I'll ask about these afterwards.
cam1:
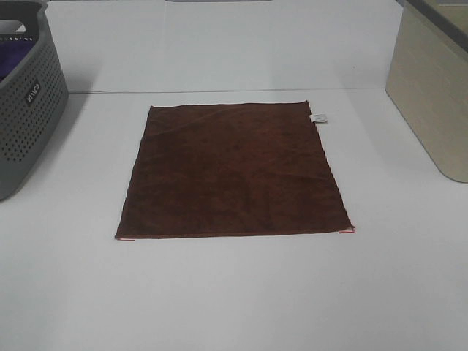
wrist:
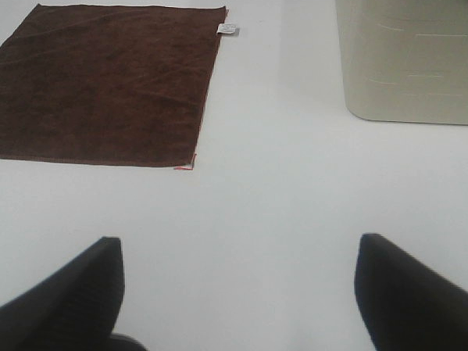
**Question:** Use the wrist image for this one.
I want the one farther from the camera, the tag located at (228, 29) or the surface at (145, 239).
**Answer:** the tag located at (228, 29)

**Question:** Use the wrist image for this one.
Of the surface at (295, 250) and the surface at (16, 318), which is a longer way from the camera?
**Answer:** the surface at (295, 250)

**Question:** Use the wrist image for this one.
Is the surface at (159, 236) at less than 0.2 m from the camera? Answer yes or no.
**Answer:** no

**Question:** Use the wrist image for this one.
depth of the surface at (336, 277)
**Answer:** about 0.362 m

